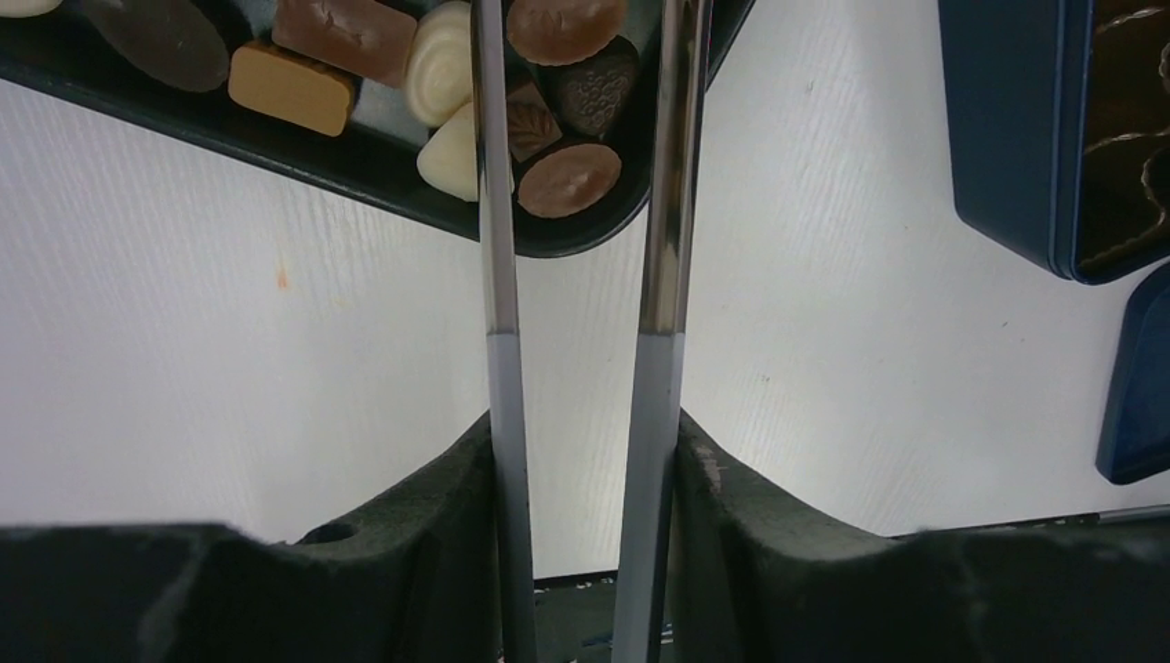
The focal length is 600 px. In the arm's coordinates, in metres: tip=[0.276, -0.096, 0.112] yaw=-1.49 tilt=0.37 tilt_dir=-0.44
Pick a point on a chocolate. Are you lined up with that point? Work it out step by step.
Chocolate: pixel (351, 33)
Spot straight below the gripper: (586, 408)
Error right in the image ~ -0.052 m
Error up in the image ~ 0.078 m
Image right, in the arm's axes = (cos(yaw), sin(yaw)) = (cos(-1.49), sin(-1.49)) = (0.081, -0.997)
Image up, in the arm's axes = (-sin(yaw), cos(yaw)) = (0.997, 0.081)
Move = error right * image right + error up * image up = -0.052 * (0.081, -0.997) + 0.078 * (0.997, 0.081) = (0.074, 0.058) m
New position = tip + move = (0.276, -0.096) + (0.074, 0.058) = (0.350, -0.038) m
Distance to move = sqrt(0.074**2 + 0.058**2) = 0.094 m
Lined up (within 0.02 m)? 0.094 >= 0.02, so no
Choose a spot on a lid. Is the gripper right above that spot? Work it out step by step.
Lid: pixel (1134, 431)
Spot straight below the gripper: (586, 408)
Error right in the image ~ 0.385 m
Error up in the image ~ -0.171 m
Image right, in the arm's axes = (cos(yaw), sin(yaw)) = (cos(-1.49), sin(-1.49)) = (0.081, -0.997)
Image up, in the arm's axes = (-sin(yaw), cos(yaw)) = (0.997, 0.081)
Move = error right * image right + error up * image up = 0.385 * (0.081, -0.997) + (-0.171) * (0.997, 0.081) = (-0.139, -0.398) m
New position = tip + move = (0.276, -0.096) + (-0.139, -0.398) = (0.137, -0.494) m
Distance to move = sqrt((-0.139)**2 + (-0.398)**2) = 0.422 m
Lined up (within 0.02 m)? 0.422 >= 0.02, so no
